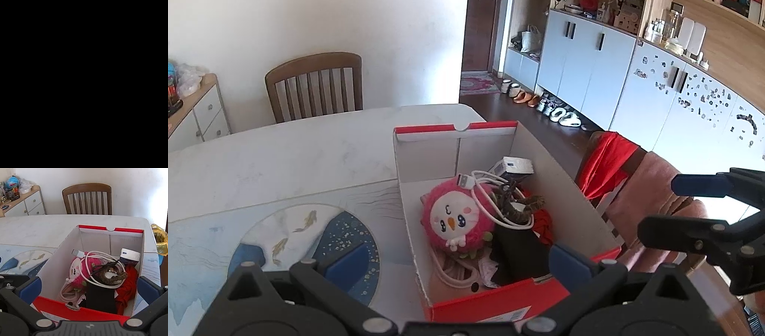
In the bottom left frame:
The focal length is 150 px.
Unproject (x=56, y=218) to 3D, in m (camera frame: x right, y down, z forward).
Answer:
(-0.157, -0.190, 0.852)

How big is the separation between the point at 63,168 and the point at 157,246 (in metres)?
1.168

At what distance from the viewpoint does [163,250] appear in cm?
127.7

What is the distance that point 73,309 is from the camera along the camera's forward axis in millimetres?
265

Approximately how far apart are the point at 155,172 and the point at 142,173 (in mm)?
127

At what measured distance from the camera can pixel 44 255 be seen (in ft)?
1.926

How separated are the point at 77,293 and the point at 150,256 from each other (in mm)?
285

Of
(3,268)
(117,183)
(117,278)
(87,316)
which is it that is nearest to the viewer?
(87,316)

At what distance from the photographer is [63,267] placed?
0.432 m

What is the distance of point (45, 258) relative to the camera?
1.878 ft

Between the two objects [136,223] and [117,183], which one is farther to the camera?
[117,183]

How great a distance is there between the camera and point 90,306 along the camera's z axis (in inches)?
12.70

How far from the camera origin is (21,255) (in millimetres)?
609

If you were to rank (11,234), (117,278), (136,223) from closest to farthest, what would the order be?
(117,278), (136,223), (11,234)

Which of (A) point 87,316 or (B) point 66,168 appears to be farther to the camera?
(B) point 66,168

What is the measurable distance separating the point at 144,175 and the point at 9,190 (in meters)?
1.323

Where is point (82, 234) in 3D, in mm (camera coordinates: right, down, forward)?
(-5, -59, 509)

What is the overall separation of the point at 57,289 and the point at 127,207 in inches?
50.13

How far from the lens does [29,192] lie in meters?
1.453

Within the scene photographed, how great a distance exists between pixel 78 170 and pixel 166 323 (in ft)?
4.930

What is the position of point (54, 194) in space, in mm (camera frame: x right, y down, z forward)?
(-316, -608, 1538)

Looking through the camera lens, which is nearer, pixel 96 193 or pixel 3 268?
pixel 3 268

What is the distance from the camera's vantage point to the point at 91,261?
0.363 metres
